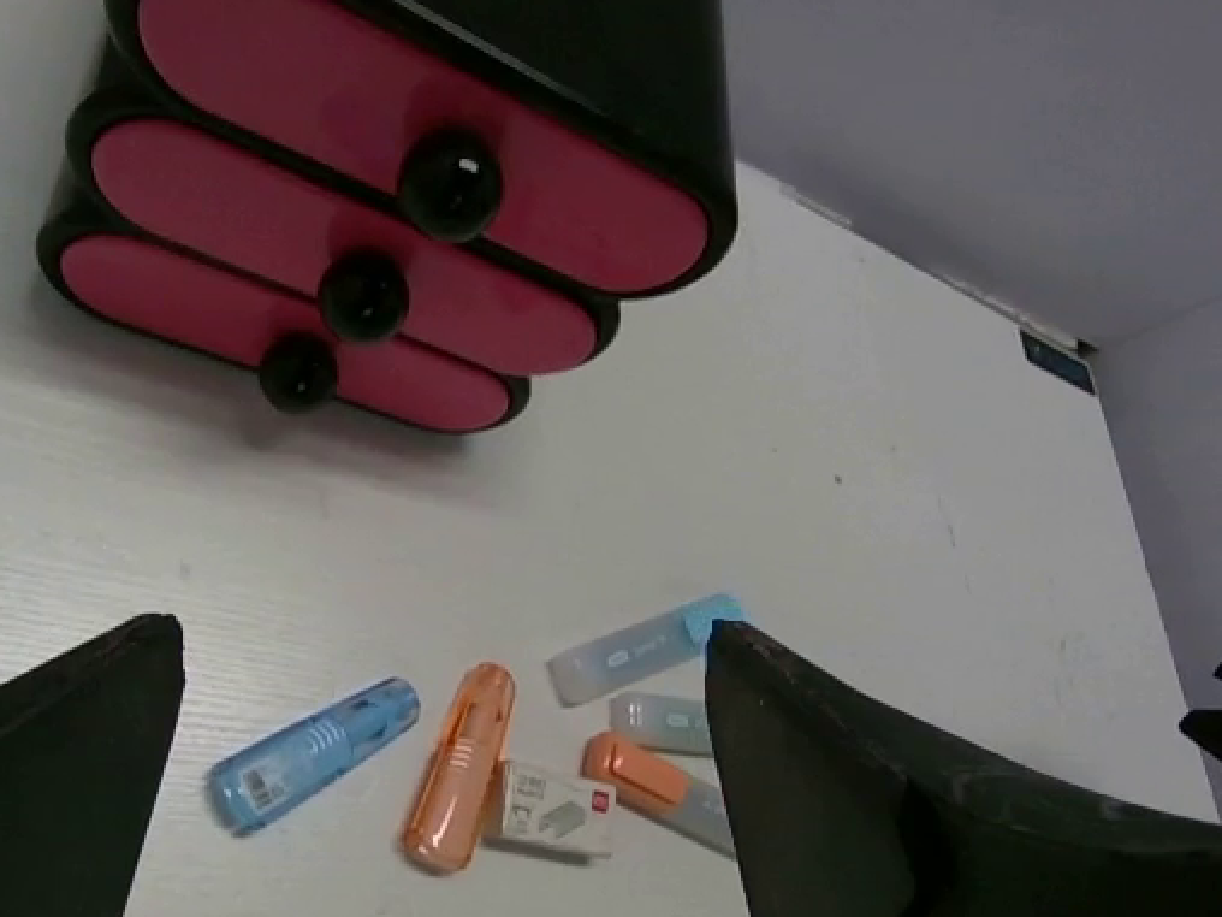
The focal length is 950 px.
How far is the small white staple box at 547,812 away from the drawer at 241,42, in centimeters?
28.9 centimeters
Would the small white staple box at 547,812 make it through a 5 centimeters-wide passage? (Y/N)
Y
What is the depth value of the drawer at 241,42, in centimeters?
24.4 centimeters
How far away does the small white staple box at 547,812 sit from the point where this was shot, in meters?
0.379 meters
